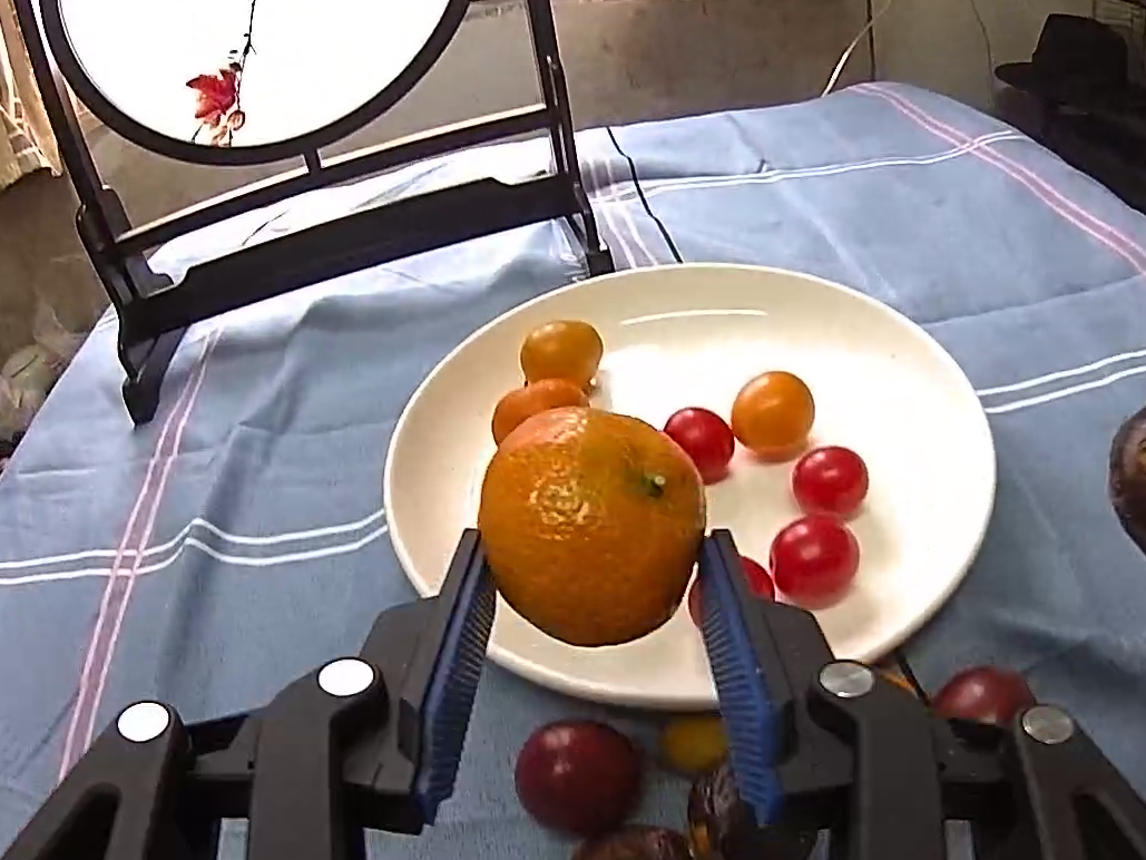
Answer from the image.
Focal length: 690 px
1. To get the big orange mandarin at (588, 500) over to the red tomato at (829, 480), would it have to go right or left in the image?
Right.
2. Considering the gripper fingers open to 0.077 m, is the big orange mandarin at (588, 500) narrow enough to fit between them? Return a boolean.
True
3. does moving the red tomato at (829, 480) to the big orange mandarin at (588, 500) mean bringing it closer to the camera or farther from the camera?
Closer.
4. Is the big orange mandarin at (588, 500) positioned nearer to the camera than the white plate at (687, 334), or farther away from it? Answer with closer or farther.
Closer.
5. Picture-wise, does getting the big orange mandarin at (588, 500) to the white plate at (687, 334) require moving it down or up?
Up.
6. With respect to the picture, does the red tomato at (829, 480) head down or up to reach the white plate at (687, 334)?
Up.
